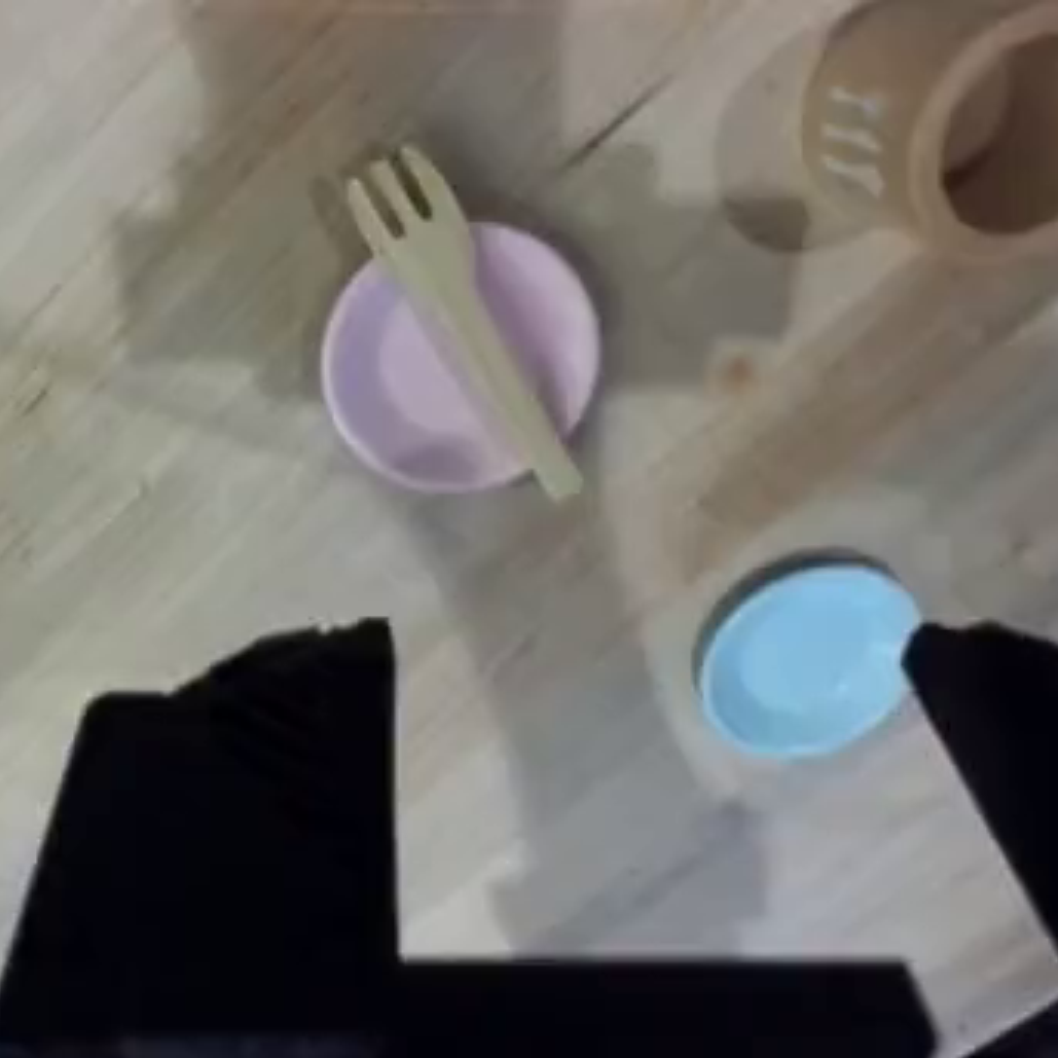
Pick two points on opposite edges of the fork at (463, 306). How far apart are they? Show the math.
Real span: about 11.2 cm
Endpoints: (375, 159), (575, 493)
Span in the image = sqrt((575 - 375)^2 + (493 - 159)^2) = 389 px
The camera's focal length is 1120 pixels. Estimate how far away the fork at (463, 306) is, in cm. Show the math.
Distance = focal length * real span / span in the image = 1120 * 11.2 / 389 = 32.2 cm
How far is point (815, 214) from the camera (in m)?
0.320
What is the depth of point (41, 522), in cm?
33.7
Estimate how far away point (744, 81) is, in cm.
29.9
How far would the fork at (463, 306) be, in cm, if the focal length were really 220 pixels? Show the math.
Distance = focal length * real span / span in the image = 220 * 11.2 / 389 = 6.3 cm
